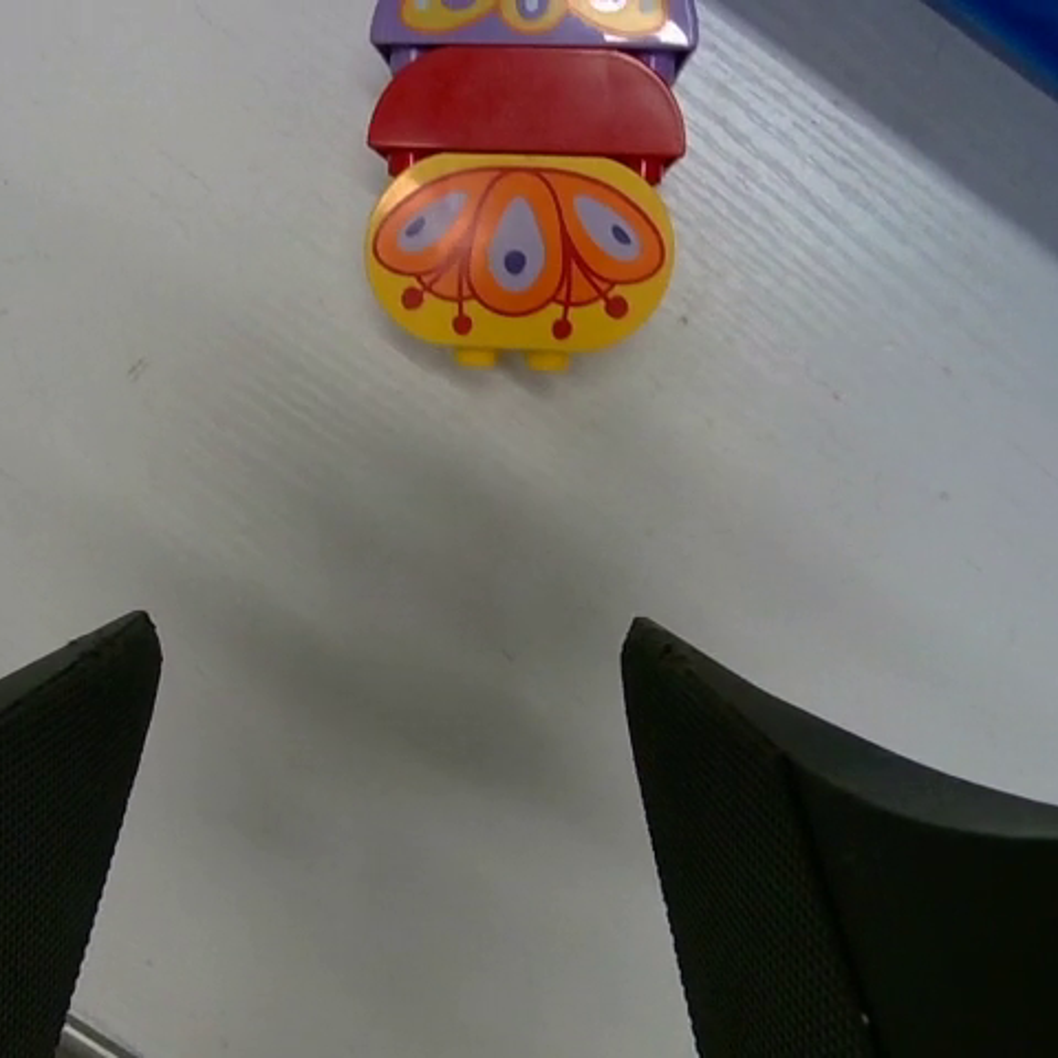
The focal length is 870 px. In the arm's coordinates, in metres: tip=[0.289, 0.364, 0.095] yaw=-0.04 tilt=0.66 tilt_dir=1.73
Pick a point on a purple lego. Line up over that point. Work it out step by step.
Purple lego: pixel (406, 38)
Spot straight below the gripper: (445, 532)
Offset right in the picture ≈ -0.005 m
Offset up in the picture ≈ 0.108 m
Picture right, in the arm's axes = (cos(yaw), sin(yaw)) = (cos(-0.04), sin(-0.04)) = (0.999, -0.040)
Picture up, in the arm's axes = (-sin(yaw), cos(yaw)) = (0.040, 0.999)
Move = offset right × picture right + offset up × picture up = -0.005 × (0.999, -0.040) + 0.108 × (0.040, 0.999) = (-0.001, 0.108) m
New position = tip + move = (0.289, 0.364) + (-0.001, 0.108) = (0.288, 0.472) m
Length of the move = √((-0.001)² + 0.108²) = 0.108 m
Lined up before moving (within 0.02 m)? 0.108 ≥ 0.02, so no
